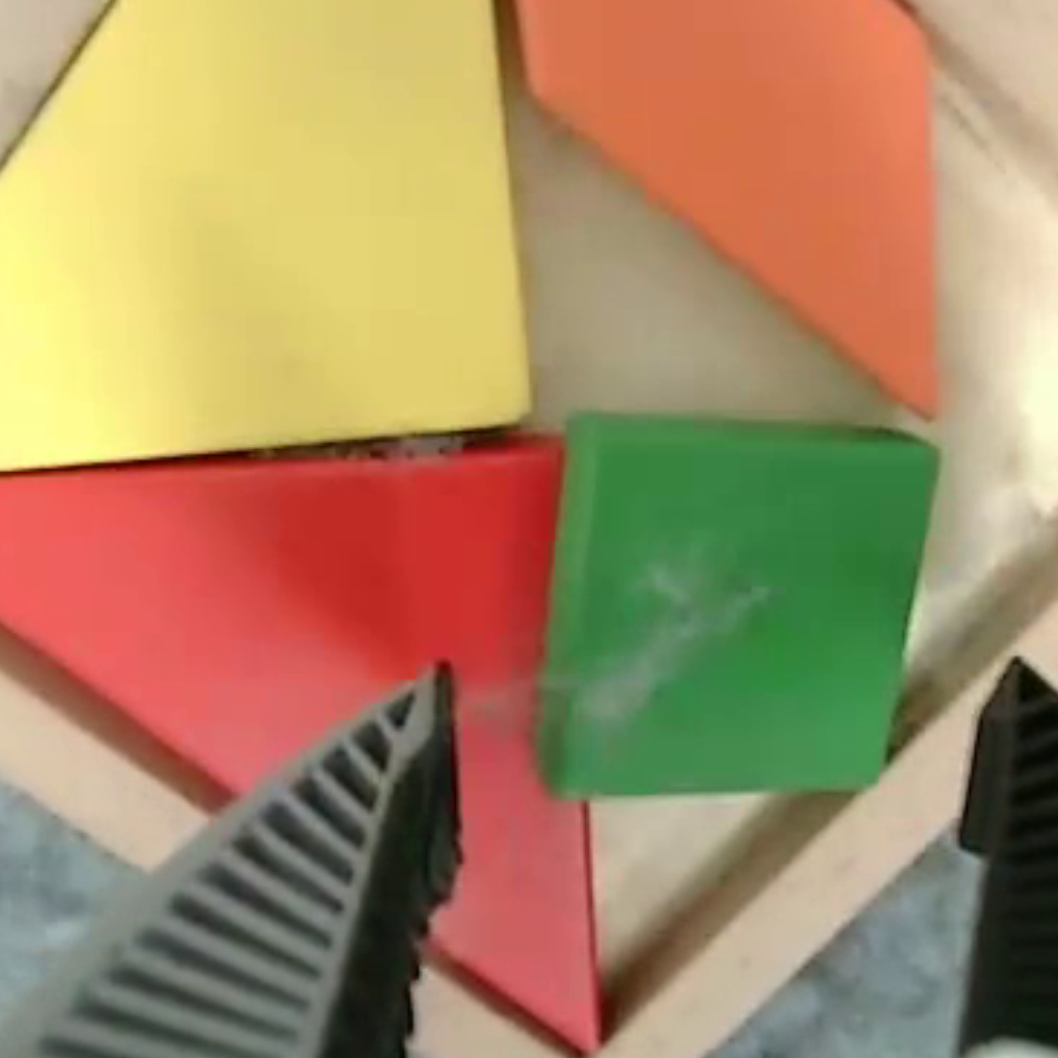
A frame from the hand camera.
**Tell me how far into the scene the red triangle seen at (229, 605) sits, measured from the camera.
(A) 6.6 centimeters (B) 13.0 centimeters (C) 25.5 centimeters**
(B)

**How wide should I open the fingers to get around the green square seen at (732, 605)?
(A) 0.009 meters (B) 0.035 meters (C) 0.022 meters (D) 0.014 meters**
(B)

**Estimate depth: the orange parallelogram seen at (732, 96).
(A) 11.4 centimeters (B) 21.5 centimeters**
(A)

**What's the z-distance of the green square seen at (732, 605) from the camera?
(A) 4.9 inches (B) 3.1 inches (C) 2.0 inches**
(A)

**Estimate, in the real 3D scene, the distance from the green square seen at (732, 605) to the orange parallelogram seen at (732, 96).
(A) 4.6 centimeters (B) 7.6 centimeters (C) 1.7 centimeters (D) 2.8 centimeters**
(A)

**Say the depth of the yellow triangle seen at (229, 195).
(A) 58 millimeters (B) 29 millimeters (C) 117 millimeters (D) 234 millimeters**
(C)

